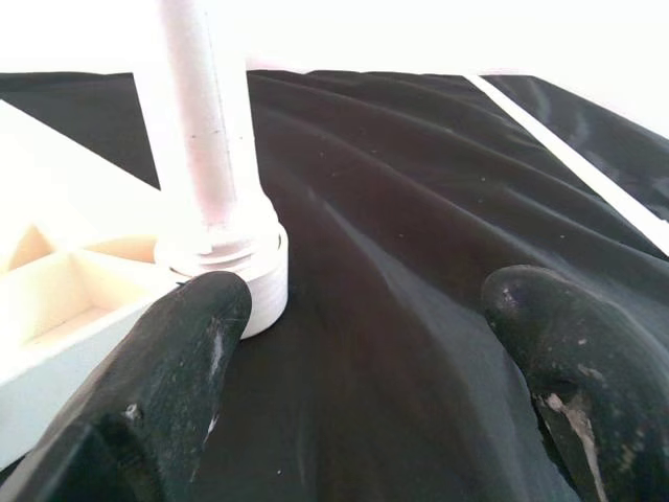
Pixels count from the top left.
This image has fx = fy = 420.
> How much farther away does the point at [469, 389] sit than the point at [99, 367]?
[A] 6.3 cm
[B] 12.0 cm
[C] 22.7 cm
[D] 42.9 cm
[B]
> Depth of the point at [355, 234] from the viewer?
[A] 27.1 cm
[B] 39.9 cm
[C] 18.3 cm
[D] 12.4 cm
[A]
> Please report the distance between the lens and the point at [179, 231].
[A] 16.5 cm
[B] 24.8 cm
[A]
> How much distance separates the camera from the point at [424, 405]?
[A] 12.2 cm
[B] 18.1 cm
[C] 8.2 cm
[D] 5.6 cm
[B]
